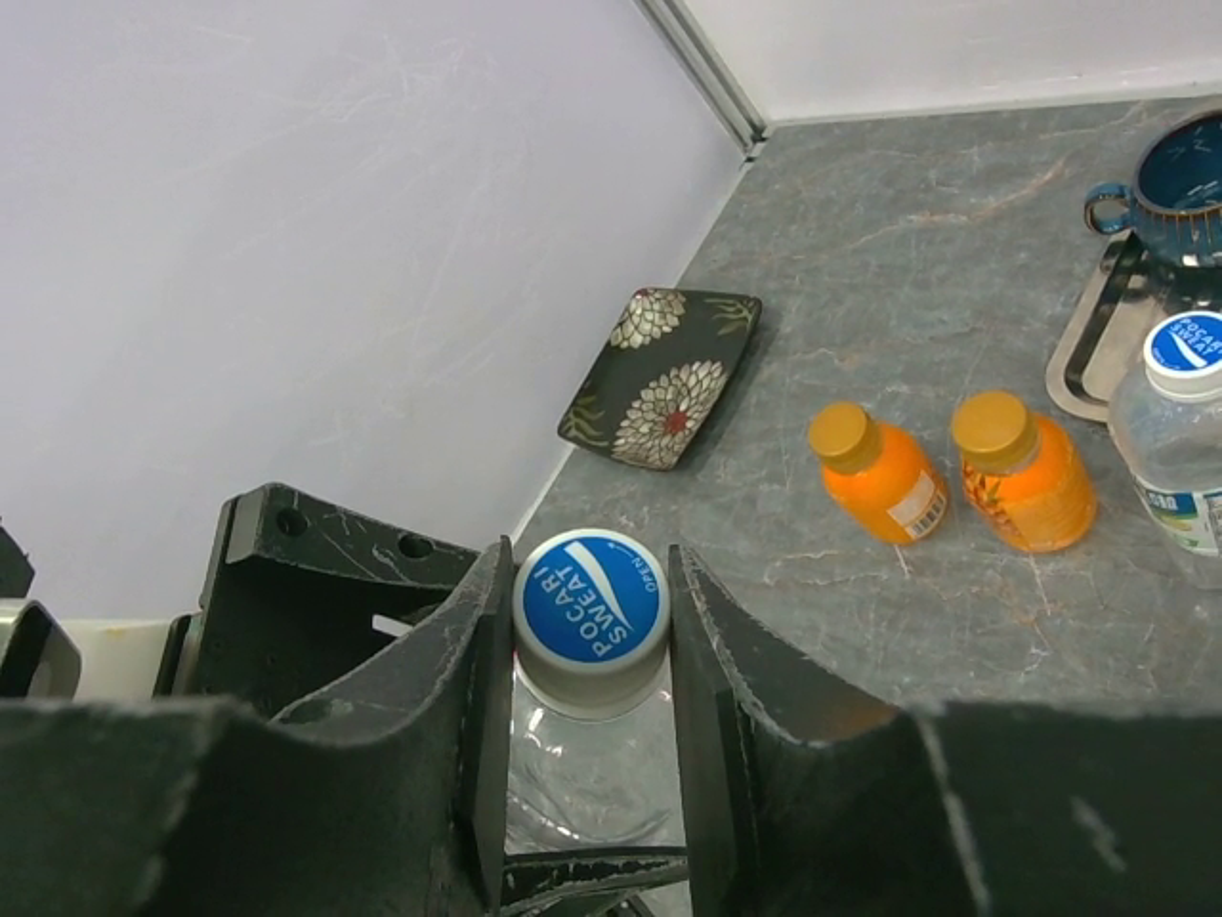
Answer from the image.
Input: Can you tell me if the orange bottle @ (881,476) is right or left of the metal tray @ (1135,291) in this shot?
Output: Left.
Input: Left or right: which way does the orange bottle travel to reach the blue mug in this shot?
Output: Right.
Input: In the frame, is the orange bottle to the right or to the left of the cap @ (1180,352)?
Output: Left.
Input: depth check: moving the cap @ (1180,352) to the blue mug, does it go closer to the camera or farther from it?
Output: Farther.
